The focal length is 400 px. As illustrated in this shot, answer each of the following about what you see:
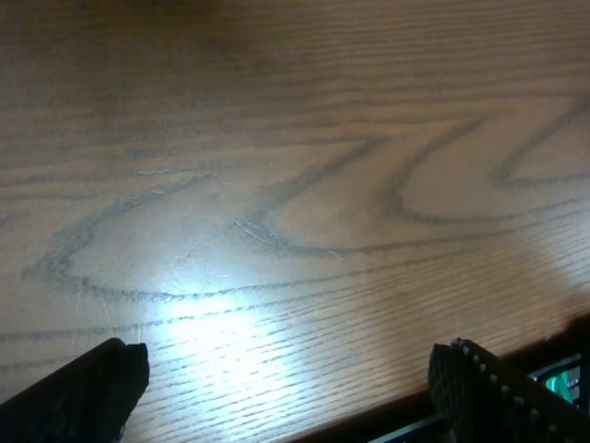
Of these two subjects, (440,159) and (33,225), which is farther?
(440,159)

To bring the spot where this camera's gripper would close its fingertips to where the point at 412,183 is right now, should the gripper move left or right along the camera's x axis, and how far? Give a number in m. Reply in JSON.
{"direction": "right", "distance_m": 0.082}

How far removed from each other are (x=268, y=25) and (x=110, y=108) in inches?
3.86

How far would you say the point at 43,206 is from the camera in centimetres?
20.6

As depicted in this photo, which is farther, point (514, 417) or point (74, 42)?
point (74, 42)

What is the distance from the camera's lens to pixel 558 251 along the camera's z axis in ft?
1.09

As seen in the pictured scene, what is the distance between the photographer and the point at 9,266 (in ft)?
0.68

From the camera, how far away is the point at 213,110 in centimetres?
22.3

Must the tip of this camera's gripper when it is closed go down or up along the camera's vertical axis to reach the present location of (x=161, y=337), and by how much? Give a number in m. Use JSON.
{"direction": "down", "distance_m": 0.037}

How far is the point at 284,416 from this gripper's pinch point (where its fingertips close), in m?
0.21

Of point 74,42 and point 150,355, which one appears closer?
point 74,42

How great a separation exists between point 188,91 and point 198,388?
182 mm

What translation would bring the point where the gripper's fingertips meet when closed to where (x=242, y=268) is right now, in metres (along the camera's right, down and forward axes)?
(-0.031, -0.004, 0.153)

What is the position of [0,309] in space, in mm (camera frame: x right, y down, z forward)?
(-158, 47, 210)

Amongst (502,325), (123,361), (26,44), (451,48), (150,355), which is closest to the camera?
(123,361)

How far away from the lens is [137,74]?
207mm

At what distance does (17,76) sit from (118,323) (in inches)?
5.48

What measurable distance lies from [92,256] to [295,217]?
119 mm

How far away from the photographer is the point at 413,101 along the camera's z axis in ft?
0.86

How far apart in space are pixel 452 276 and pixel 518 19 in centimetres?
18.6

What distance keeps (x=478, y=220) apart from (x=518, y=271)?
0.06 metres

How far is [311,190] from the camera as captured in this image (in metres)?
0.25

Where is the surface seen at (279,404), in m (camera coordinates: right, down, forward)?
(-0.011, 0.127, 0.278)

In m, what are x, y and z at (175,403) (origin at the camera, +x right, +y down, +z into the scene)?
(-0.077, 0.116, 0.252)

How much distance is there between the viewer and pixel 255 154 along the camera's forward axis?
236mm

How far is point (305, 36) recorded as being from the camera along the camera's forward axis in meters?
0.23

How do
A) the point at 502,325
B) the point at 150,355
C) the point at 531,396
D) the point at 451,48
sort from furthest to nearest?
1. the point at 502,325
2. the point at 451,48
3. the point at 150,355
4. the point at 531,396
